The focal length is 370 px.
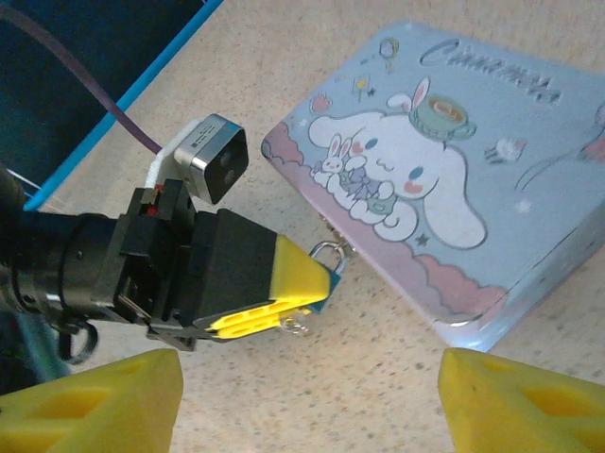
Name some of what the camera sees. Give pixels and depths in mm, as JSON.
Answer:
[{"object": "pastel cartoon tin box", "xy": [445, 160], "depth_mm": 177}]

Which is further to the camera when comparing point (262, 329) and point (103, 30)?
point (103, 30)

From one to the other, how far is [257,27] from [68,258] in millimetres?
438

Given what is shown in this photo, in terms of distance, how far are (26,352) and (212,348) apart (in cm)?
23.7

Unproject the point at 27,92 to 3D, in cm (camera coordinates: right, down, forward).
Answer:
(-41.4, -20.8, 54.9)

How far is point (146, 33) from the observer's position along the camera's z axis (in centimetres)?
62.6

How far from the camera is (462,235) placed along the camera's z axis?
0.156m

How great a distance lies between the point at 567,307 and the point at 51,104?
0.699m

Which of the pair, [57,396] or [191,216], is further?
[191,216]

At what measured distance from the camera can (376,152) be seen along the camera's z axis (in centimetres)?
20.0

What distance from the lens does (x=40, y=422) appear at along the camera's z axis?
0.198 ft

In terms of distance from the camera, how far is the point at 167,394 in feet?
0.284

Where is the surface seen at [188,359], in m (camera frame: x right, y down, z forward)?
(-0.089, 0.099, 0.283)

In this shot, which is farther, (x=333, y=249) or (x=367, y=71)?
(x=333, y=249)

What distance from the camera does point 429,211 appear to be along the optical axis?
0.169m

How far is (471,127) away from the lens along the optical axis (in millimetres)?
179

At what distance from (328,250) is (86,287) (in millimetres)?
156

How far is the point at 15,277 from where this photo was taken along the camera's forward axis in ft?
0.582
